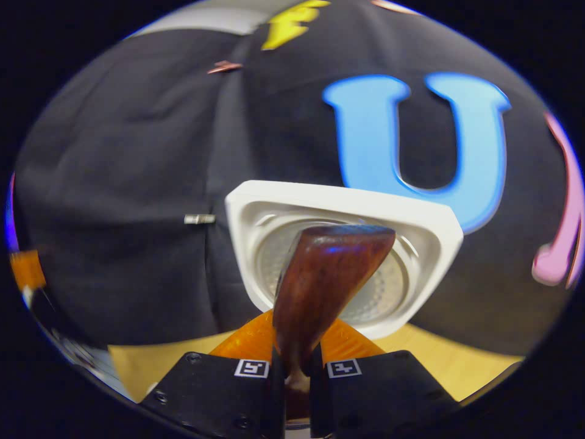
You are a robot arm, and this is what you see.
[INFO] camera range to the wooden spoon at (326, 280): 6.4 centimeters
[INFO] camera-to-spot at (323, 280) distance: 6.4 centimeters
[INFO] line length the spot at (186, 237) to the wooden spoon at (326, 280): 67.5 centimeters
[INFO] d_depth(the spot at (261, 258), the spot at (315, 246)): 17.5 centimeters
